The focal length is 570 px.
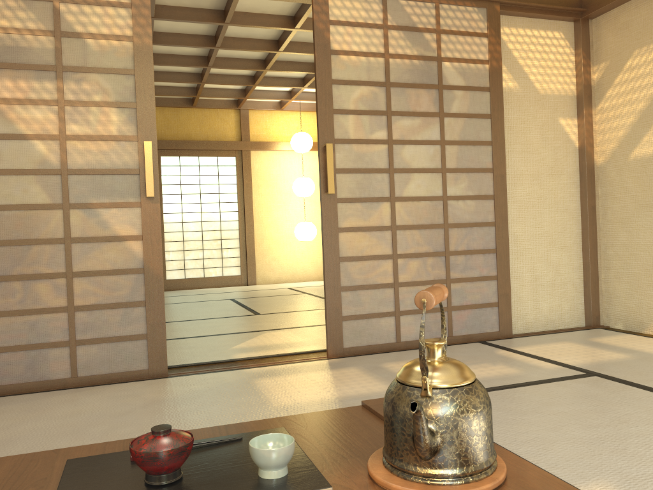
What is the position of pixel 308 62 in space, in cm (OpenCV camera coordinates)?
(-23, -239, 740)

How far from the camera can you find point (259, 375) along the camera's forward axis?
3.04 metres

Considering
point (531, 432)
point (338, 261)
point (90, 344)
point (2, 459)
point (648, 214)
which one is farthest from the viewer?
point (648, 214)

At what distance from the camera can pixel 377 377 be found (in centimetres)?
289

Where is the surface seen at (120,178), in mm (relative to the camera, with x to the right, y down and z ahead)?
(-1115, -357, 3056)

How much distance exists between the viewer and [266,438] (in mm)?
944

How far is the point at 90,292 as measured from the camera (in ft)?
9.87

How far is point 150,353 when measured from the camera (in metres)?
3.10

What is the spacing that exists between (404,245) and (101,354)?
1.89m

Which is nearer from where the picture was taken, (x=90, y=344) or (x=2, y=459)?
(x=2, y=459)

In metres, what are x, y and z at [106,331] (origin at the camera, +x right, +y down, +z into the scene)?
(-1.18, 0.46, 3.04)

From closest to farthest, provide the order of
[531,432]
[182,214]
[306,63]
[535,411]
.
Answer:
[531,432]
[535,411]
[306,63]
[182,214]

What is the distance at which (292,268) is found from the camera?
957 cm

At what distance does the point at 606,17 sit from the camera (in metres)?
3.98

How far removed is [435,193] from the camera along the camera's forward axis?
366 centimetres

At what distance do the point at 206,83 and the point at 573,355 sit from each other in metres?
6.11

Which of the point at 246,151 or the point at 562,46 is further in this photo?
the point at 246,151

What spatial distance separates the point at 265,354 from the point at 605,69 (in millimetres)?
3087

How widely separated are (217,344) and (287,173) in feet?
19.3

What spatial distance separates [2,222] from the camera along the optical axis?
288 centimetres

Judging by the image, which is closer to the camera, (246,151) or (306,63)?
(306,63)

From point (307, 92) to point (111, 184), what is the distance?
6265 mm

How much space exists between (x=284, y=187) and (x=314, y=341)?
584cm
